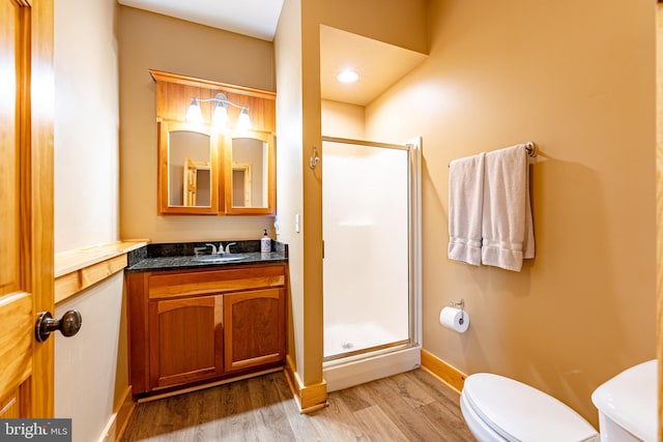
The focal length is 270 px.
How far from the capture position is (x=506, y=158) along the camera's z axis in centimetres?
143

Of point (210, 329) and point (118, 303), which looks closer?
point (118, 303)

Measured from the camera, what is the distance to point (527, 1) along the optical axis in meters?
1.40

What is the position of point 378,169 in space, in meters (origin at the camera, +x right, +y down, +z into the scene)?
(0.39, -0.43, 2.21)

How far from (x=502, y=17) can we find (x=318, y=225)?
1.59 m

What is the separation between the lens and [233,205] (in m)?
2.41

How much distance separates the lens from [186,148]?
2.29 metres

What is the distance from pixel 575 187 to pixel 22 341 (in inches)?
77.3

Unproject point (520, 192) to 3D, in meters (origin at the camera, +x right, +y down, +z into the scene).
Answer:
(0.97, -0.15, 1.37)

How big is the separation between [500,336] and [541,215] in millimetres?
733

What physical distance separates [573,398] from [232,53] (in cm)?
338

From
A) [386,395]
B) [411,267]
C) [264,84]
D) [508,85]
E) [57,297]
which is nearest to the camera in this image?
[57,297]

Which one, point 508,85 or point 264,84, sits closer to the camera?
point 508,85

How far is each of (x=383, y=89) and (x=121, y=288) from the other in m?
2.56

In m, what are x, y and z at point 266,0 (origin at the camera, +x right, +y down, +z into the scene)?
(-0.51, -1.73, 2.09)

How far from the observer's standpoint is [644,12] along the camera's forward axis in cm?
101

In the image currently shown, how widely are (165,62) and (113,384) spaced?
2.40 m

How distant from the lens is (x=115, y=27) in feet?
6.71

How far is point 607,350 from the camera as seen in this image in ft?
3.68

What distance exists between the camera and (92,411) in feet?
3.97

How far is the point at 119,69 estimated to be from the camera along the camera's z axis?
83.7 inches

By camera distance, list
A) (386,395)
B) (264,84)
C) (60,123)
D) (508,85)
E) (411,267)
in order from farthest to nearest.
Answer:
1. (264,84)
2. (411,267)
3. (386,395)
4. (508,85)
5. (60,123)
